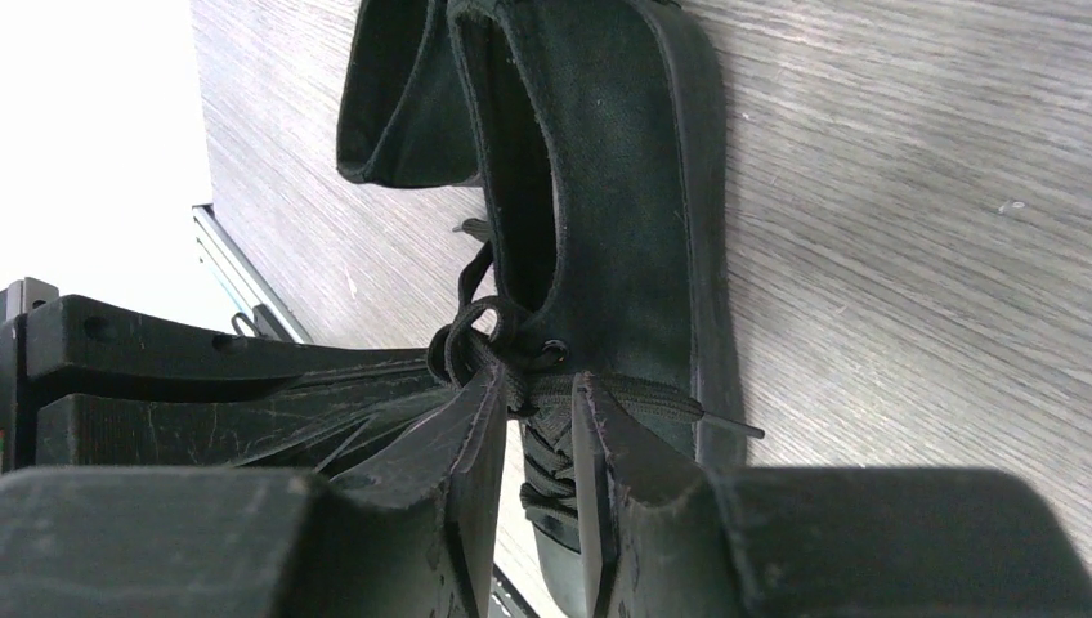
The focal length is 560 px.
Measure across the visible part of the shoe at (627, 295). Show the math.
Real span ≈ 8.8 cm
Endpoints: (459, 313), (725, 286)
Span in pixels = √((725 - 459)² + (313 - 286)²) = 267 px
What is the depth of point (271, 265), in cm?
53.6
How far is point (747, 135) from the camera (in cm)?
17.4
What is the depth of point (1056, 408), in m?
0.14
